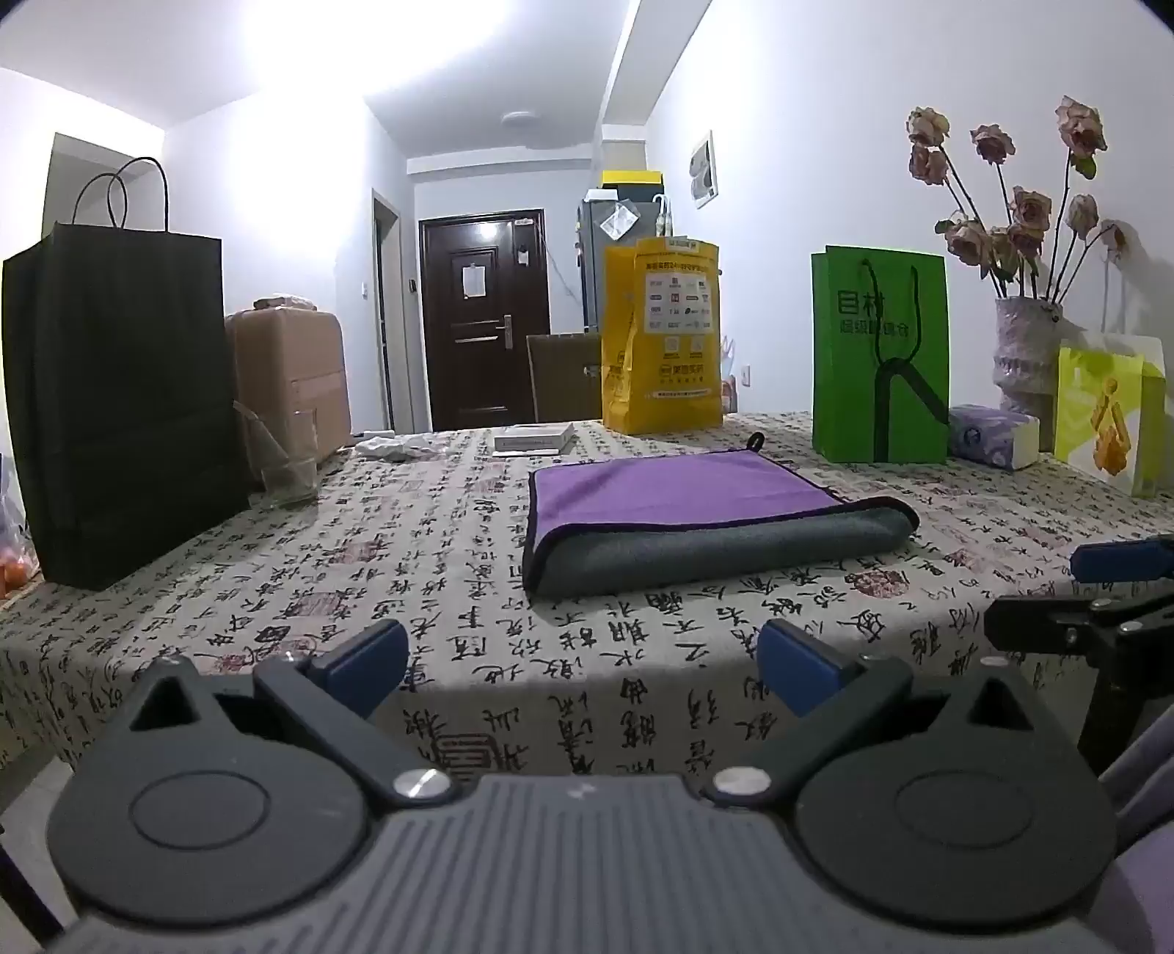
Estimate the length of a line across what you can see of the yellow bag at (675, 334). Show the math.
Physical size: about 19.3 cm
Opposite edges: (601, 337), (719, 333)
Apparent size = sqrt((719 - 601)^2 + (337 - 333)^2) = 118 px
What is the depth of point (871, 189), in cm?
112.7
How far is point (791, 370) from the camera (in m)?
1.805
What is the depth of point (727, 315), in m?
2.388
